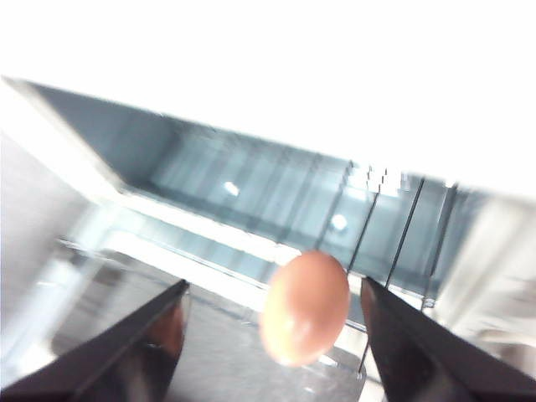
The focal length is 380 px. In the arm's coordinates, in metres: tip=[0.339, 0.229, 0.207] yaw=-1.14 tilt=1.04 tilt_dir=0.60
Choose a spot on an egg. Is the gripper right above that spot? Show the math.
Egg: at (306, 306)
Going straight down, the gripper lands at: (317, 355)
Offset right in the image ≈ -0.002 m
Offset up in the image ≈ 0.021 m
Image right, in the arm's axes = (cos(yaw), sin(yaw)) = (cos(-1.14), sin(-1.14)) = (0.418, -0.909)
Image up, in the arm's axes = (-sin(yaw), cos(yaw)) = (0.909, 0.418)
Move = offset right * image right + offset up * image up = -0.002 * (0.418, -0.909) + 0.021 * (0.909, 0.418) = (0.018, 0.011) m
Goal = tip + move = (0.339, 0.229) + (0.018, 0.011) = (0.357, 0.240) m
Distance to move = sqrt(0.018^2 + 0.011^2) = 0.021 m
Lined up (within 0.02 m)? 0.021 >= 0.02, so no
